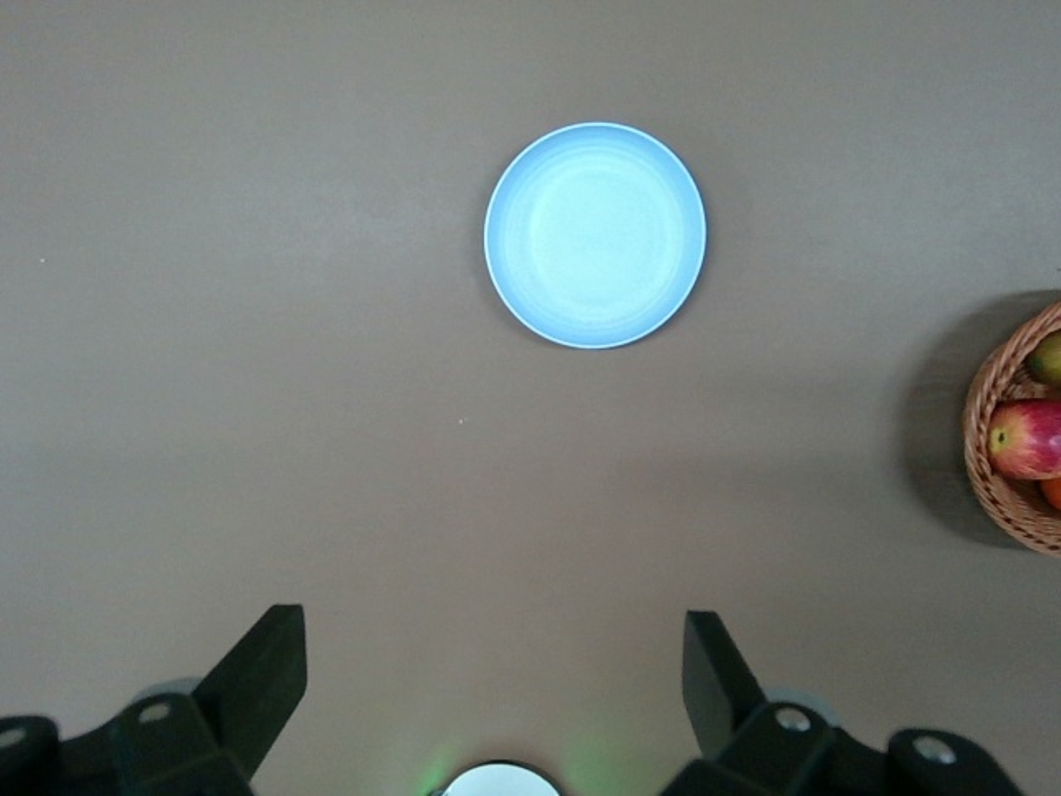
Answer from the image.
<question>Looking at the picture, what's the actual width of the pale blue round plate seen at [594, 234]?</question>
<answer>about 20.3 centimetres</answer>
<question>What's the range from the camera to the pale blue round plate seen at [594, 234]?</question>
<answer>about 59.7 centimetres</answer>
